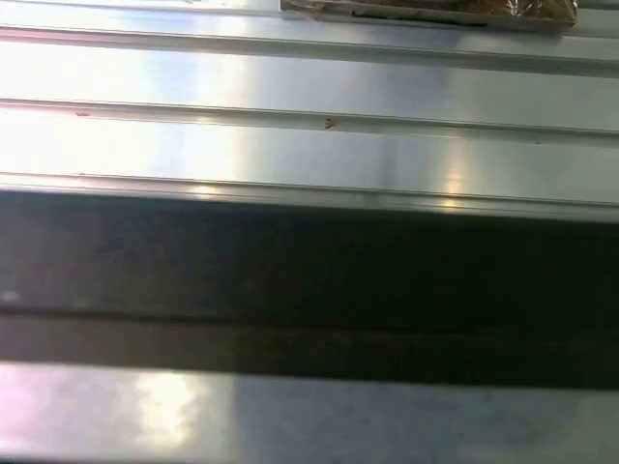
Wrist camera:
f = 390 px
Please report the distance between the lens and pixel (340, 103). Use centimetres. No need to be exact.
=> 21 centimetres.
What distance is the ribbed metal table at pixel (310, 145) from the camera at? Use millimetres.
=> 203 millimetres.
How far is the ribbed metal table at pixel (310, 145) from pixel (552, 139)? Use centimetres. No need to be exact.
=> 13 centimetres.
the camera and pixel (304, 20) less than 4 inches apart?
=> No.
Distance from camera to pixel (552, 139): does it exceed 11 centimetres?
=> Yes.
